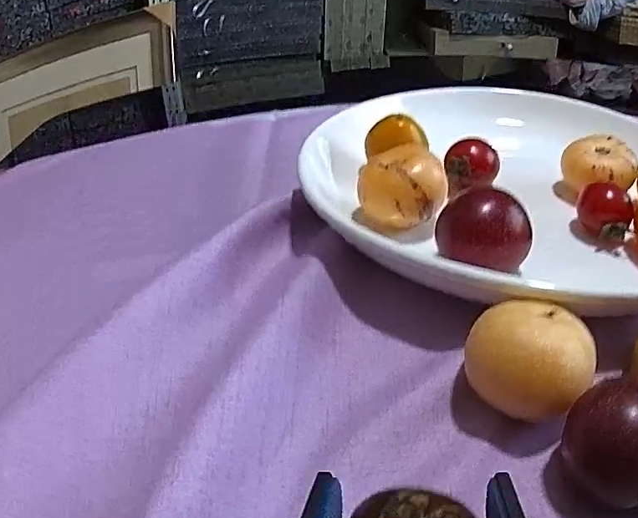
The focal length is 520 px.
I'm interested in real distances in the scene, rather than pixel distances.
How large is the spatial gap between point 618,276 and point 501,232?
0.071m

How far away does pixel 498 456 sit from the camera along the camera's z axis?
0.153m

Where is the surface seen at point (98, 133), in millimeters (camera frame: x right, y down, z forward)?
(-677, -401, 1440)

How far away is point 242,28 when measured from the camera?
1.290 meters

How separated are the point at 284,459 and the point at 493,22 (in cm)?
137.7

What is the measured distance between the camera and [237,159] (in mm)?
391

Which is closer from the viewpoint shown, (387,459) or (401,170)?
(387,459)

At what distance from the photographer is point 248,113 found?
4.684 feet

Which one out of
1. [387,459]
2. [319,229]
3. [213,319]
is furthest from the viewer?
[319,229]

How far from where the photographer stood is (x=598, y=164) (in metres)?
0.254

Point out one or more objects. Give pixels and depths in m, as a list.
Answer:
- purple plum (620, 444): 0.116 m
- white oval plate (579, 298): 0.166 m
- pale yellow fruit (528, 361): 0.145 m

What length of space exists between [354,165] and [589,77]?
127.8 centimetres

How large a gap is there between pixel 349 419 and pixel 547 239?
144mm

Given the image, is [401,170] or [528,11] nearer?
[401,170]

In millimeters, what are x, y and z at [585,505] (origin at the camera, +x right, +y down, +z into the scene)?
(83, 76, 132)

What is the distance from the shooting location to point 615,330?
7.66 inches

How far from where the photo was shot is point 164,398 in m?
0.188

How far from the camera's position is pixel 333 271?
24.2cm
